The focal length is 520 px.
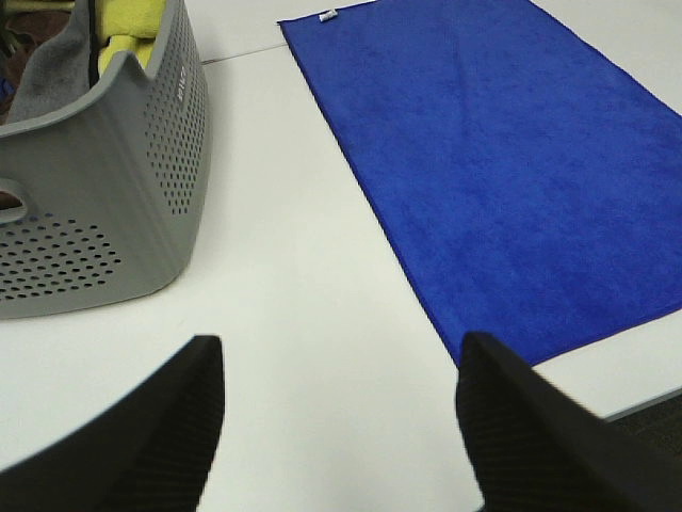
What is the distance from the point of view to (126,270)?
0.42 meters

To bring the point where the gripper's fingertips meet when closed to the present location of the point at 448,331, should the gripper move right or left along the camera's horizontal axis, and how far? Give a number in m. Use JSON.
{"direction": "right", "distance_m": 0.084}

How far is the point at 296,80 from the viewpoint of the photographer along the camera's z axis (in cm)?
65.3

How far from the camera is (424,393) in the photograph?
1.237 feet

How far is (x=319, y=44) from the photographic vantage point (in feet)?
2.29

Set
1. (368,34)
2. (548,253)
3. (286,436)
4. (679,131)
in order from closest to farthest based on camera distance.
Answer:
(286,436)
(548,253)
(679,131)
(368,34)

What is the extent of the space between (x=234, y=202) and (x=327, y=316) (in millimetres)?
168

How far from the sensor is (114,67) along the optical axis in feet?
1.15

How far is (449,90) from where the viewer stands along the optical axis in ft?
1.99

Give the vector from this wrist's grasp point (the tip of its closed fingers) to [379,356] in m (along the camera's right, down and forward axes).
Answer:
(0.031, 0.062, 0.278)

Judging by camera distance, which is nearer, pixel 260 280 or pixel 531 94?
pixel 260 280

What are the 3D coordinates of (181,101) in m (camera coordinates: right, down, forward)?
(-0.143, -0.119, 0.482)

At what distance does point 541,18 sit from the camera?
2.245ft

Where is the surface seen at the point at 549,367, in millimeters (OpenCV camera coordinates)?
(151, 97, 380)

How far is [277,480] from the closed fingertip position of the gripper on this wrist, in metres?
0.27

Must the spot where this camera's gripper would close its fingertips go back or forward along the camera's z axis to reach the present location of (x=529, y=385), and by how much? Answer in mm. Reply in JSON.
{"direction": "back", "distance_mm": 28}

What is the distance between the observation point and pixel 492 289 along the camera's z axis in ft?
1.40

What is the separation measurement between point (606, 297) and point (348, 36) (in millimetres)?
468

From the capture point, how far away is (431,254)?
45.6 centimetres

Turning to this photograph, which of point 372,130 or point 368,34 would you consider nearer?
point 372,130

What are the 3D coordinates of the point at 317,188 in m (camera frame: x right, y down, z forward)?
(-0.022, -0.044, 0.524)

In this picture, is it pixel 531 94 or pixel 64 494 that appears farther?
pixel 531 94

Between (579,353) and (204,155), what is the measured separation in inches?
15.19

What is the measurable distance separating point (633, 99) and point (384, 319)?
1.232 feet

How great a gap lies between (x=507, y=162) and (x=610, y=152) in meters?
0.10

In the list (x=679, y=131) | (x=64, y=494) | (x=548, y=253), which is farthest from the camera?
(x=679, y=131)

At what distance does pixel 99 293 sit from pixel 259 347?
14.4cm
